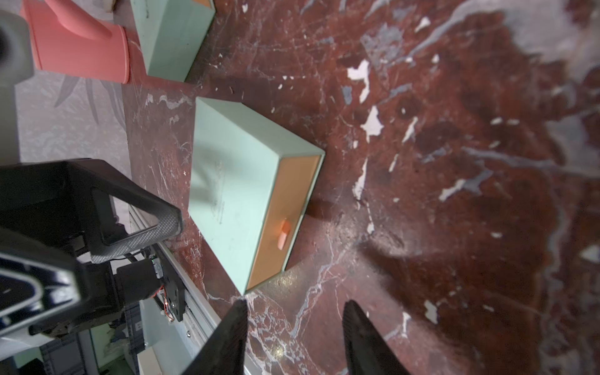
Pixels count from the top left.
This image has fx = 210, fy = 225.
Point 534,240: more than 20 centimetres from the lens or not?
No.
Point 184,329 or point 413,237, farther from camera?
Point 184,329.
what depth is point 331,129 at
Roughly 11.5 centimetres.
